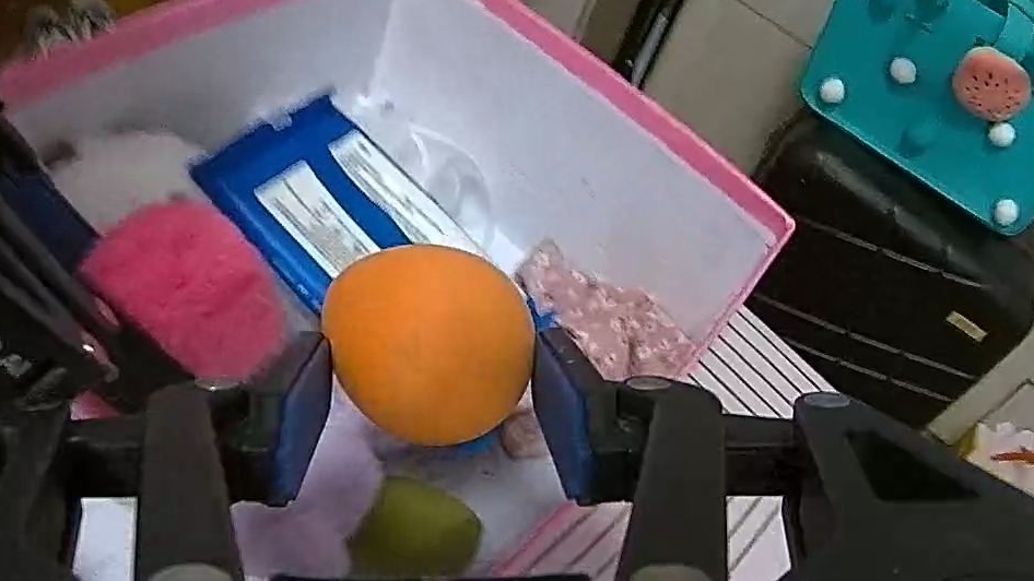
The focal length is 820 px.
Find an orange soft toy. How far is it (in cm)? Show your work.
Pixel: (430, 338)
Edges: (404, 245), (461, 441)
Apparent size = sqrt((461 - 404)**2 + (441 - 245)**2) = 204 px
Physical size ~ 3.7 cm
Depth = focal length * physical size / apparent size = 820 * 3.7 / 204 = 14.9 cm
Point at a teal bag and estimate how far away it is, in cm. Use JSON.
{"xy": [964, 76], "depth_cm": 64.0}
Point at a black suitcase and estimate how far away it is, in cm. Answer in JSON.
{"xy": [904, 298], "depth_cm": 74.6}
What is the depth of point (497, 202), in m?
0.38
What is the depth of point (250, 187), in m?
0.27
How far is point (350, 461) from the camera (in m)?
0.24
